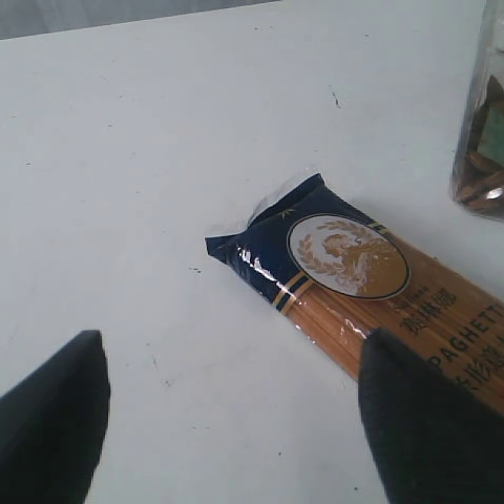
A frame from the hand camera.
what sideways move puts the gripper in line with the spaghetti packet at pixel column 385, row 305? 7.7 cm right
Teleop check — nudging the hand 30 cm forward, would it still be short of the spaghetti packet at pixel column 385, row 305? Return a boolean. False
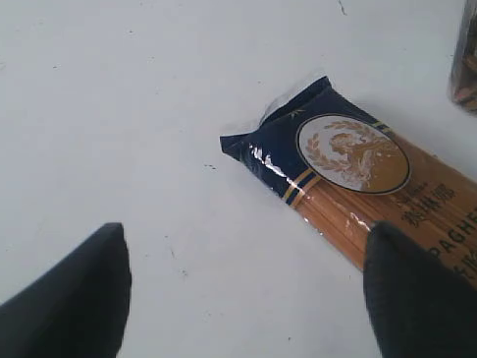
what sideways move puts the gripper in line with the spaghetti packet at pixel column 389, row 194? 7.7 cm right
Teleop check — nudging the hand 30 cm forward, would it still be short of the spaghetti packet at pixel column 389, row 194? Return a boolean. False
